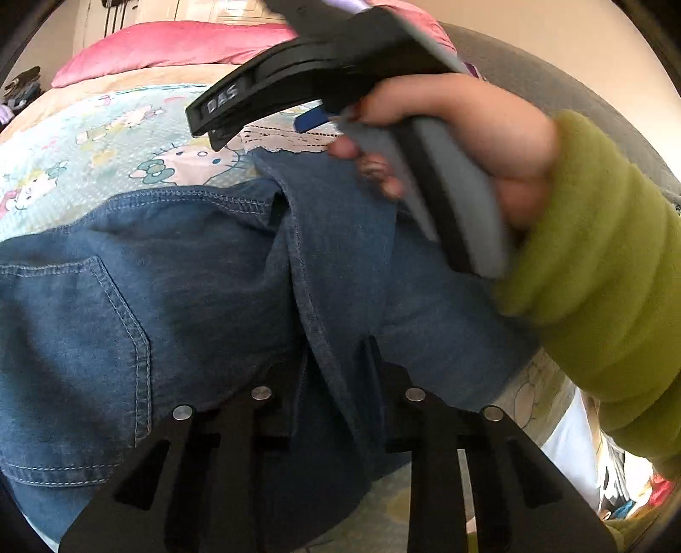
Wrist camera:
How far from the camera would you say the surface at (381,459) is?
3.5 inches
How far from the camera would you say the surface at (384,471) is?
3.5 inches
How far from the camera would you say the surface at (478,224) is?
3.7 inches
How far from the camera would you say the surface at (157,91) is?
11.0 inches
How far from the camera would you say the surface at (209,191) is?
5.5 inches
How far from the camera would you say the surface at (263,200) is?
5.4 inches
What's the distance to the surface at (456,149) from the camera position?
3.3 inches
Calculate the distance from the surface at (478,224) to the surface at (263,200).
4.3 inches
